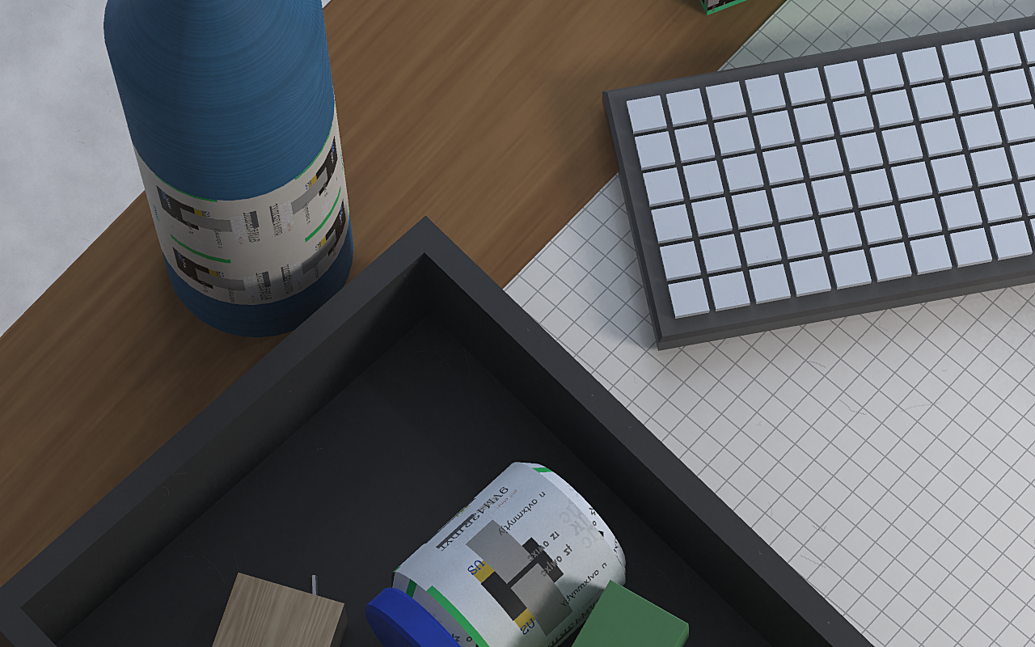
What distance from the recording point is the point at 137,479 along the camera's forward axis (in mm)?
1377

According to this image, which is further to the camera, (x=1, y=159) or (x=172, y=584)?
(x=1, y=159)

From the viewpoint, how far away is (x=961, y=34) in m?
1.523

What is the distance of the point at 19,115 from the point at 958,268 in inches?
45.70

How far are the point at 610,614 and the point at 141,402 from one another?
0.257 m

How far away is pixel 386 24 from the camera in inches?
60.74

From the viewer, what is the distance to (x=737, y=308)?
1471mm

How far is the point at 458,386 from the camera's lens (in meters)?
1.469

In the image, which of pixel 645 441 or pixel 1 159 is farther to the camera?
pixel 1 159

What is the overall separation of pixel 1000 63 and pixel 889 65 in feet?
0.172

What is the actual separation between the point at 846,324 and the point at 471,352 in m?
0.174

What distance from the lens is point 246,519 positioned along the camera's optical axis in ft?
4.744

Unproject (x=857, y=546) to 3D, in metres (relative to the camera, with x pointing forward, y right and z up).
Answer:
(1.443, 0.153, -0.100)

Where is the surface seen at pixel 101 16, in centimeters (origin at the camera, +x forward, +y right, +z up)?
(250.2, -32.4, 23.9)

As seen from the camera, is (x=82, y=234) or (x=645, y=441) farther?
(x=82, y=234)

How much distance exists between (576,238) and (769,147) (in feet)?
0.328

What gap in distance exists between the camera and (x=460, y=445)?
1.459m

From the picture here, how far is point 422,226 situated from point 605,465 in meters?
0.134

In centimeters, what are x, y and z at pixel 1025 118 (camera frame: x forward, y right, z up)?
(150.3, 23.8, 9.6)

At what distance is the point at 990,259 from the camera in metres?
1.476

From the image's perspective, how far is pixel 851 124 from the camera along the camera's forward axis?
4.929 ft
